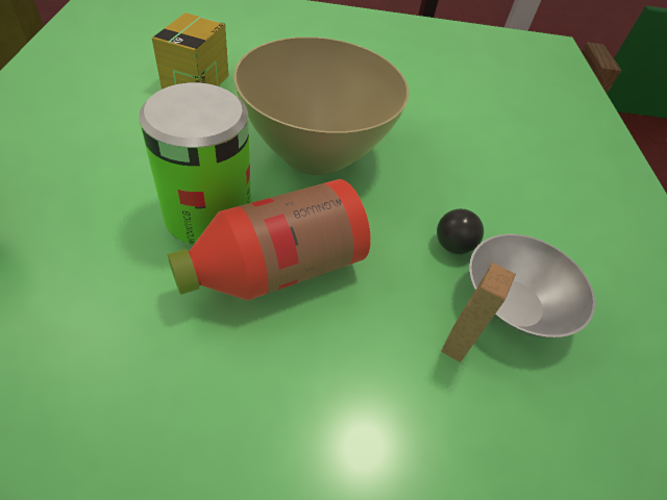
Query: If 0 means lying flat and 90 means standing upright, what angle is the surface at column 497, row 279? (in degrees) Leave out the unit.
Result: 0
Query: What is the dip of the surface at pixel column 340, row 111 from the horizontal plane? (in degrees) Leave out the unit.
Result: 55
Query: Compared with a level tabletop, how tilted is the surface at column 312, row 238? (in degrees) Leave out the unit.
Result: 45
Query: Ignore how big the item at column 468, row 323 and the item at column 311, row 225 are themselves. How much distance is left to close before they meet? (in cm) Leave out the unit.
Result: 8
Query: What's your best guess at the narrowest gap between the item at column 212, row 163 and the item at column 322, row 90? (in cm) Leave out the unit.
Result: 2
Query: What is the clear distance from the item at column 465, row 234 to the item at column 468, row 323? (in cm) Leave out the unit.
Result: 7
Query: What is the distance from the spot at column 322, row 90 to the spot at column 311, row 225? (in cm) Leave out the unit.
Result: 22
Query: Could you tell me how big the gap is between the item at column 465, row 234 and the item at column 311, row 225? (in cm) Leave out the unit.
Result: 7
